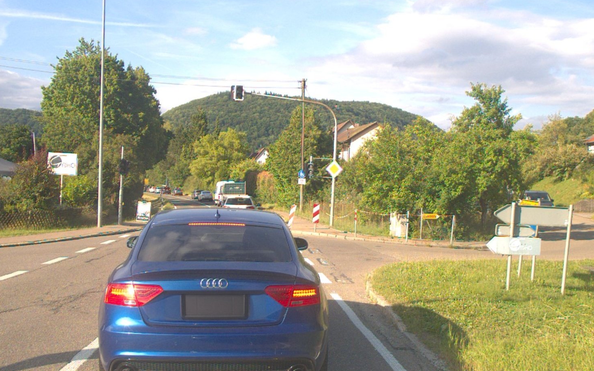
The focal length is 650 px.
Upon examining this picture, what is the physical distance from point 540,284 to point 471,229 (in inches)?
651

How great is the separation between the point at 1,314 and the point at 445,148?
912 inches

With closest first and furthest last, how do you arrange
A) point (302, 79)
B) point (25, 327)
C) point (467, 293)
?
point (25, 327) → point (467, 293) → point (302, 79)

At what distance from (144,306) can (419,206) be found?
2392 cm

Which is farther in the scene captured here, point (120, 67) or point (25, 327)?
point (120, 67)

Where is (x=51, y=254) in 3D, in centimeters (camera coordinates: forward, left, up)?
(1738, 660, -179)

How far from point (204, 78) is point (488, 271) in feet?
121

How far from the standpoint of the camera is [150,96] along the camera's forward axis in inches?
2784

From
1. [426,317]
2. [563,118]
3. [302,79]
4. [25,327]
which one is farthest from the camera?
[563,118]

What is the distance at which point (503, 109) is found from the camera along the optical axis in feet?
96.1

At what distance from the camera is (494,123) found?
29.0 m

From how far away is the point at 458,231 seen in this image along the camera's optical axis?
27908mm

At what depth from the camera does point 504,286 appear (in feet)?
39.1

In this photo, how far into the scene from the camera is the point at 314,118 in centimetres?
5388

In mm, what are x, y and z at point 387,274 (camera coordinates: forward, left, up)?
(11955, -1644, -1553)

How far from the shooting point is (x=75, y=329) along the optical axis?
747cm

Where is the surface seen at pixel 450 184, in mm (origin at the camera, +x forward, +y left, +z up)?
(26975, -6269, 48)

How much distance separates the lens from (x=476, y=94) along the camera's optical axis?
29130 mm

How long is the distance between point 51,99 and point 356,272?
64308 millimetres

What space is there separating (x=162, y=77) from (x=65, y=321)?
41076mm

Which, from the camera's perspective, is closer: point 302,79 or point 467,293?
point 467,293

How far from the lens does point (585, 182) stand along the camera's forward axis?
60.7 m

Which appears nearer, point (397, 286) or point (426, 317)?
point (426, 317)
